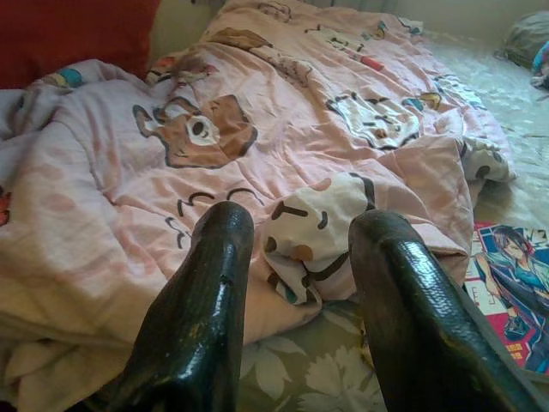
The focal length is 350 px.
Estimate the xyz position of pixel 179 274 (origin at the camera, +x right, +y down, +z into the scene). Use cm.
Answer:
(-1.9, 1.4, 7.0)

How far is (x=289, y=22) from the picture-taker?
107.4cm

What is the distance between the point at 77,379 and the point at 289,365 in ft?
0.585

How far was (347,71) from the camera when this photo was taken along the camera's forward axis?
0.815 m

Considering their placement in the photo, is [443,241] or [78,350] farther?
[443,241]

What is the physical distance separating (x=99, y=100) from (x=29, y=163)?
6.52 inches

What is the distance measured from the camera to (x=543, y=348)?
0.333 metres

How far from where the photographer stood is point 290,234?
28.9 centimetres

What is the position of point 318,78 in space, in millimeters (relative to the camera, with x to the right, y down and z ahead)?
(90, -263, 698)

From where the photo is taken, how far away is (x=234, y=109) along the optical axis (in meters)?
0.562

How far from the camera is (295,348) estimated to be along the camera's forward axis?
320 millimetres

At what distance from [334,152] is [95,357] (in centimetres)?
41.1

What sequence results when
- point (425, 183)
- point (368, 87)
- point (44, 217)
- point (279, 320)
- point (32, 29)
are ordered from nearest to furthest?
point (44, 217) → point (279, 320) → point (425, 183) → point (32, 29) → point (368, 87)

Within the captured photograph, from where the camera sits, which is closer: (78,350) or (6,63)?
(78,350)

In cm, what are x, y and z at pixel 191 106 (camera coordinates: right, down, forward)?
(-13.6, -16.6, 56.1)

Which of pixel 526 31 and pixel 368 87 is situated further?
pixel 526 31

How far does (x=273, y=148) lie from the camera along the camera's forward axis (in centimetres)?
50.9

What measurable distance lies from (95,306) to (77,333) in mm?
29

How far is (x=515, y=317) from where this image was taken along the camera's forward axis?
1.166 feet

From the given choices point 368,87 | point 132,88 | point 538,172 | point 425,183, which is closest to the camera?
point 425,183

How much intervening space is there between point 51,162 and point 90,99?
152 mm

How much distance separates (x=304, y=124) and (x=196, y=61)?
0.303 m

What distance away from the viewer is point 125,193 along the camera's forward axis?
14.07 inches
